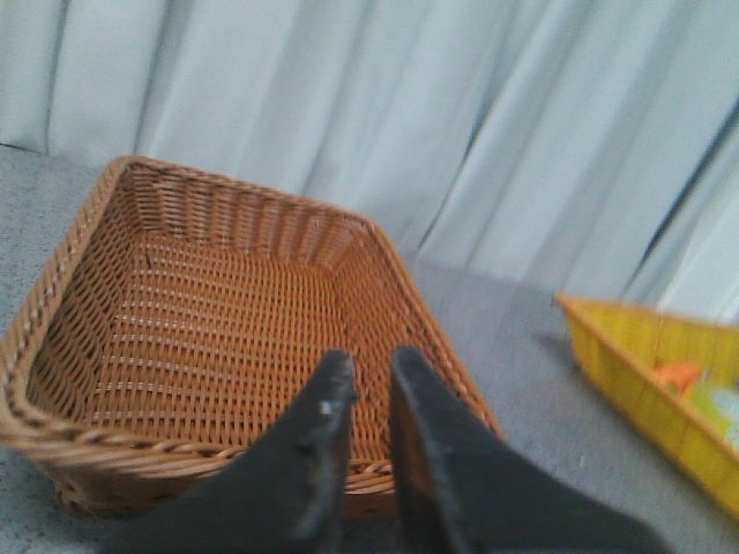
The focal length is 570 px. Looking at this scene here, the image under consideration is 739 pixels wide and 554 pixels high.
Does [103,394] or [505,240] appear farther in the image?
[505,240]

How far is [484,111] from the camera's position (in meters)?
0.654

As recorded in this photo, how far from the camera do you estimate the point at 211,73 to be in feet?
1.860

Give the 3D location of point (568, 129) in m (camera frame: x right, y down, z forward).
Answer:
(0.246, -0.154, 0.708)

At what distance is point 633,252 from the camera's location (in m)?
0.815

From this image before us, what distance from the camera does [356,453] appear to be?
0.073 m

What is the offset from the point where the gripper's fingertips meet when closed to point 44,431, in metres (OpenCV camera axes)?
(-0.115, 0.030, 0.088)

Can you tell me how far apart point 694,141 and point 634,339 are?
0.308 meters

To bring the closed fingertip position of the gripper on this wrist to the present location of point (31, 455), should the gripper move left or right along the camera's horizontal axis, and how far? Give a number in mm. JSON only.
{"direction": "left", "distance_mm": 118}

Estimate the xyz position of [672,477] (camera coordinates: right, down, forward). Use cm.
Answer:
(24.8, 18.3, 47.1)

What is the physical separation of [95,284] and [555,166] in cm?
56.6

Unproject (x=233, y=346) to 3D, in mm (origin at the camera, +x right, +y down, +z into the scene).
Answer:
(-92, 62, 383)

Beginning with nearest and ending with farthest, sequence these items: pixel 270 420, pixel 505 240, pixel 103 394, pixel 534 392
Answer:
pixel 103 394
pixel 270 420
pixel 534 392
pixel 505 240

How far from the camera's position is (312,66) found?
23.18 inches

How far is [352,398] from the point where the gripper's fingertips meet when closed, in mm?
30

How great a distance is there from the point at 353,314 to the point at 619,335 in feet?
1.039

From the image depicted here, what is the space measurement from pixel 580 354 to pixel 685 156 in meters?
0.369

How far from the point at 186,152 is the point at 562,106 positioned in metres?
0.446

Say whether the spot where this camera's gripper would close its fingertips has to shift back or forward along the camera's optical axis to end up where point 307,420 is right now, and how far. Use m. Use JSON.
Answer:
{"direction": "back", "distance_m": 0.035}

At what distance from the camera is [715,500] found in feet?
1.515

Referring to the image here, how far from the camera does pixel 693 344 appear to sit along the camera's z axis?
2.148ft

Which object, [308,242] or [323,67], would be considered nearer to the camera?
[308,242]

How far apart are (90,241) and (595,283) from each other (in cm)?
69.8

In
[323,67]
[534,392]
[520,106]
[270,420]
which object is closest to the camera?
[270,420]

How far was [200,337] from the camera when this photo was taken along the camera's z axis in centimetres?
37.9

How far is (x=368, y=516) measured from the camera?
11.88 inches

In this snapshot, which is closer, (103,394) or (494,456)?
(494,456)
